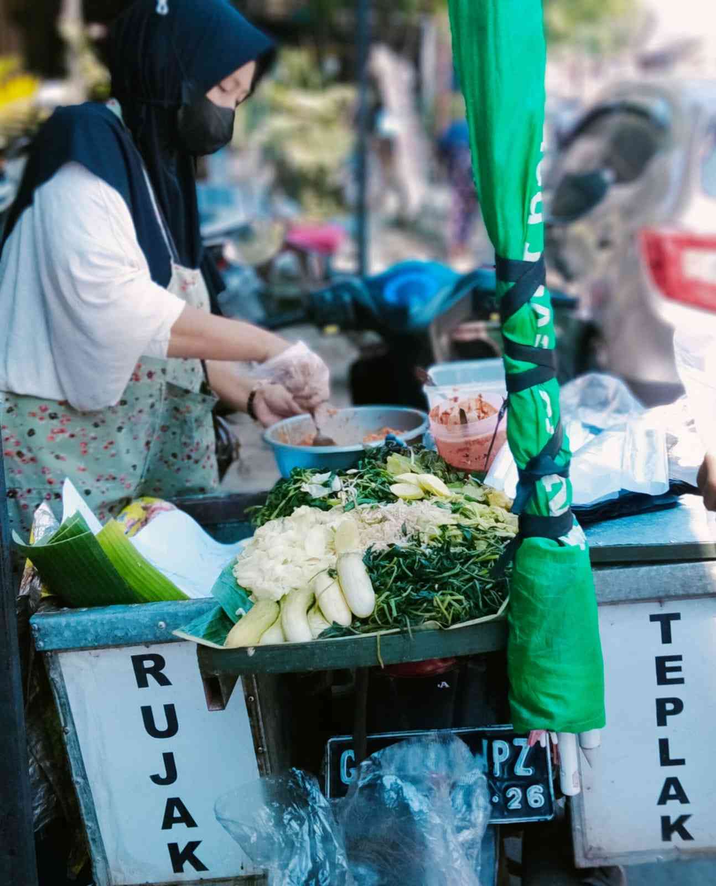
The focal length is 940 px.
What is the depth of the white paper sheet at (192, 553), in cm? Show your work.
Opposite edges: (129, 537), (211, 591)
Real size ≈ 24.8 cm
Size in pixels = √((211 - 129)² + (591 - 537)²) = 98 px
Distance from the camera = focal length × real size / size in pixels = 940 × 24.8 / 98 = 237.9 cm
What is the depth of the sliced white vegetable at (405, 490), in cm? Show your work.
Opposite edges: (391, 492), (423, 492)
Real size ≈ 7.5 cm
Size in pixels = 423 - 391 = 32 px
Distance from the camera = focal length × real size / size in pixels = 940 × 7.5 / 32 = 220.3 cm
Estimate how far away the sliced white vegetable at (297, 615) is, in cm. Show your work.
Opposite edges: (297, 589), (296, 643)
Real size ≈ 10.4 cm
Size in pixels = √((297 - 296)² + (643 - 589)²) = 54 px
Distance from the camera = focal length × real size / size in pixels = 940 × 10.4 / 54 = 181.0 cm
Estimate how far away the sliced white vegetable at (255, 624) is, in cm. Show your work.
Opposite edges: (272, 600), (235, 648)
Real size ≈ 11.6 cm
Size in pixels = √((272 - 235)² + (648 - 600)²) = 61 px
Distance from the camera = focal length × real size / size in pixels = 940 × 11.6 / 61 = 178.8 cm
